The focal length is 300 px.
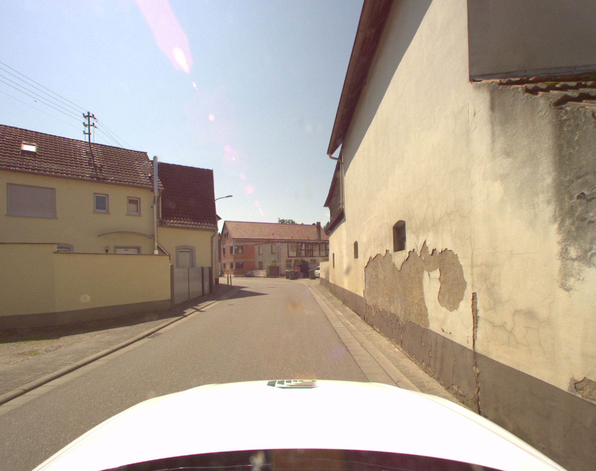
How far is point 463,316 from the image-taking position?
3.04 meters

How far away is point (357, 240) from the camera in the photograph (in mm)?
8521

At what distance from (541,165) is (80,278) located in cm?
1073

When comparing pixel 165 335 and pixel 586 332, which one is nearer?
pixel 586 332

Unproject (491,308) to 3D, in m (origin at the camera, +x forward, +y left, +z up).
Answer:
(2.62, -1.66, -0.63)

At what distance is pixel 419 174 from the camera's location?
4201 millimetres

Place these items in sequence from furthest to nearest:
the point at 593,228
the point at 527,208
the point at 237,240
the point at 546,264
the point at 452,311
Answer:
1. the point at 237,240
2. the point at 452,311
3. the point at 527,208
4. the point at 546,264
5. the point at 593,228

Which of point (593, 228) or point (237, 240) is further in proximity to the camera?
point (237, 240)

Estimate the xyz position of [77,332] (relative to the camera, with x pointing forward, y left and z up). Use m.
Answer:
(7.49, 5.75, -2.51)

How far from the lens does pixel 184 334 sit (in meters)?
7.11

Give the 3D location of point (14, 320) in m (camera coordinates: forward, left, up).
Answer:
(7.78, 7.73, -2.28)

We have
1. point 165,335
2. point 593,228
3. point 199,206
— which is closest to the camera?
point 593,228

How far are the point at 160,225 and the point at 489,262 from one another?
53.8ft

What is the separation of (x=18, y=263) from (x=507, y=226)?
10.8m

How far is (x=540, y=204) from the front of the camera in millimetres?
2173

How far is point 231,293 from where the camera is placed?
1820 centimetres

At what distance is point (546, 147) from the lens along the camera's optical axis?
2.14m

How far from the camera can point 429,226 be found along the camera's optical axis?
3.86 m

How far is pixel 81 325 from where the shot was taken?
8325 mm

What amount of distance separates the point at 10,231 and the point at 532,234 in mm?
17480

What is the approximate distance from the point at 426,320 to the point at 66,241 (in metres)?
16.0

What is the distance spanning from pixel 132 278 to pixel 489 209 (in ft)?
34.5

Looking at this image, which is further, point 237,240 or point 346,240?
point 237,240
